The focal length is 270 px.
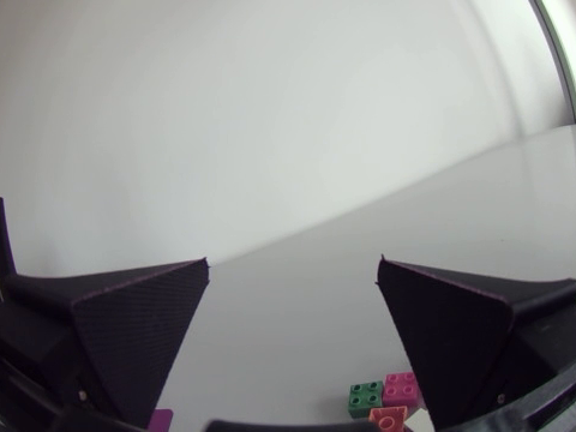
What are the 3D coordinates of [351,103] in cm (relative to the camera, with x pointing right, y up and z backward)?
(18.3, 32.3, -72.8)

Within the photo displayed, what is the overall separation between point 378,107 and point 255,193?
448mm

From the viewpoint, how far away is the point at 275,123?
73.6 centimetres

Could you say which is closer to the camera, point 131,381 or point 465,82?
point 131,381

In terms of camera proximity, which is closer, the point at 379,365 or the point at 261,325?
the point at 379,365

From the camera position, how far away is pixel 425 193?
2.194 ft

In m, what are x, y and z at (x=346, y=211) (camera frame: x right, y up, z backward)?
(0.173, 0.011, -0.801)

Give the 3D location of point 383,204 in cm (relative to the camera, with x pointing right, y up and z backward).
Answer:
(26.7, 2.9, -73.1)

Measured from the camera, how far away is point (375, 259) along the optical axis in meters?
0.48

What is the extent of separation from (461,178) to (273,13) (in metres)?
0.73

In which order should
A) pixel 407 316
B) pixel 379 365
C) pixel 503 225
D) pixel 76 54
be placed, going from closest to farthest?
pixel 407 316 → pixel 379 365 → pixel 503 225 → pixel 76 54

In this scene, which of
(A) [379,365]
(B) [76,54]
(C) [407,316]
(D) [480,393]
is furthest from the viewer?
(B) [76,54]

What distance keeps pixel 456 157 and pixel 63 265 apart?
1.53 meters

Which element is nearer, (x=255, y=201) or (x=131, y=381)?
(x=131, y=381)

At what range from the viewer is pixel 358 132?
29.48 inches

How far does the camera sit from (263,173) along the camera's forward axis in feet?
2.52

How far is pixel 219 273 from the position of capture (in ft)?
2.44

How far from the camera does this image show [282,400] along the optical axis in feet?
0.84

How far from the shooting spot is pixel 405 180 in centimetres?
78.4

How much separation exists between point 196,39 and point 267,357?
2.723 ft

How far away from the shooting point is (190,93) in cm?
70.4

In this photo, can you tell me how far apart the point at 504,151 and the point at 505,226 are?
1.644 ft

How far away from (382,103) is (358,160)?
0.19m
